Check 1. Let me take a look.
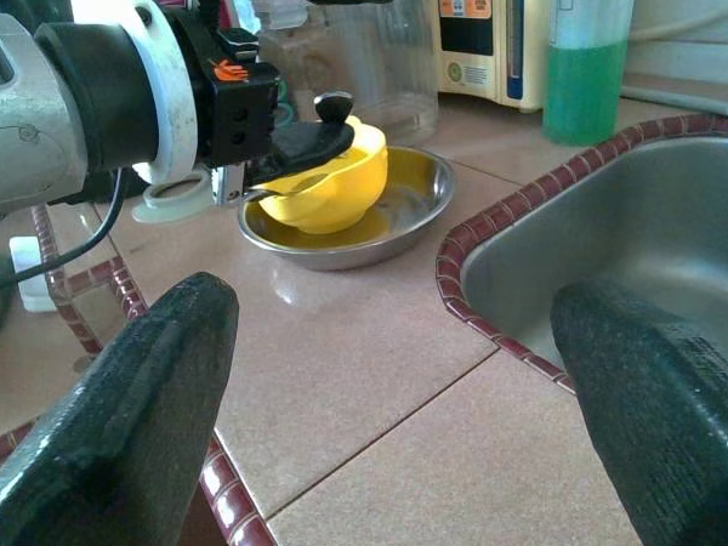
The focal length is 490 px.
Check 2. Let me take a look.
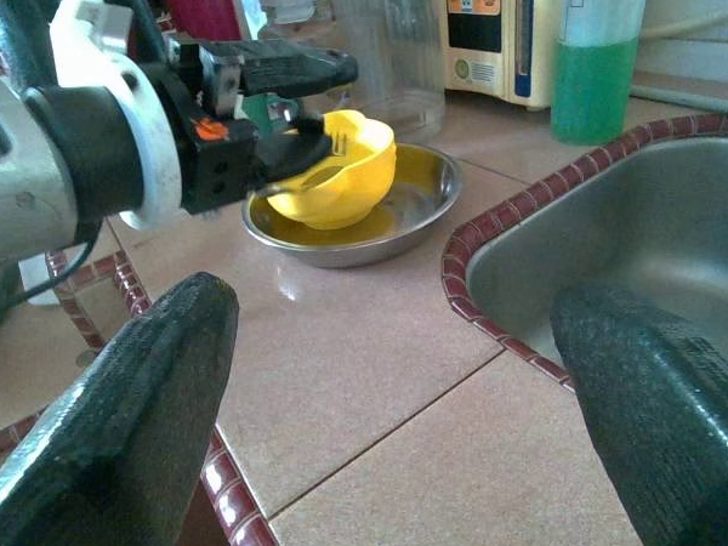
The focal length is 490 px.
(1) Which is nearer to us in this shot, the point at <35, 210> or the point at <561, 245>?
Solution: The point at <35, 210>.
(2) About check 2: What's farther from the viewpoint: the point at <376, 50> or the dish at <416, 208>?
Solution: That would be the point at <376, 50>.
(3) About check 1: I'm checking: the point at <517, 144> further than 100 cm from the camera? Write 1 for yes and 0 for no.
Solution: 0
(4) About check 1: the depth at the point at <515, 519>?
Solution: Somewhere near 18.4 cm.
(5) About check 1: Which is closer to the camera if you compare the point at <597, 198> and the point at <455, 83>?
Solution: The point at <597, 198> is closest.
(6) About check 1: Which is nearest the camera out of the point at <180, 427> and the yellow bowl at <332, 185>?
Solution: It's the point at <180, 427>.
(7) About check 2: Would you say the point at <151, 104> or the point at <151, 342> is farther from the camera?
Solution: My answer is the point at <151, 104>.
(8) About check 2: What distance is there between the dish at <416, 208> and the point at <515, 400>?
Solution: Around 17.5 cm, point to point.
